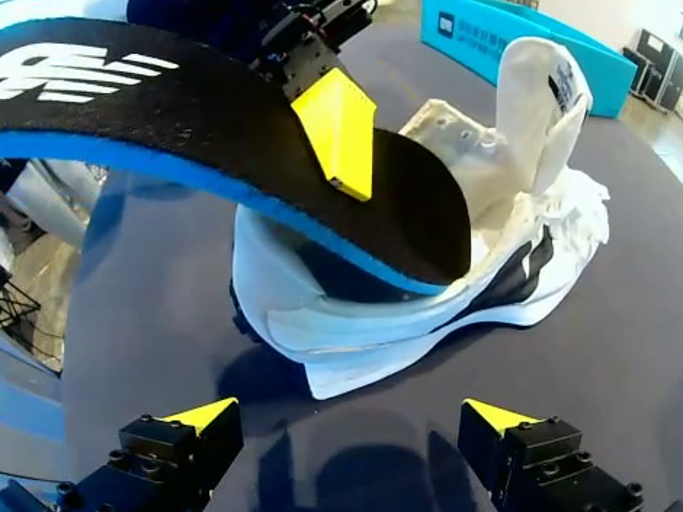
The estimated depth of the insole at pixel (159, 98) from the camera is 5.2 cm.
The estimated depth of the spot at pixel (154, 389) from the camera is 18.2 cm.
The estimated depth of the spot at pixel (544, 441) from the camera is 5.6 cm.
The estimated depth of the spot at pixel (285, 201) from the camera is 6.8 cm.
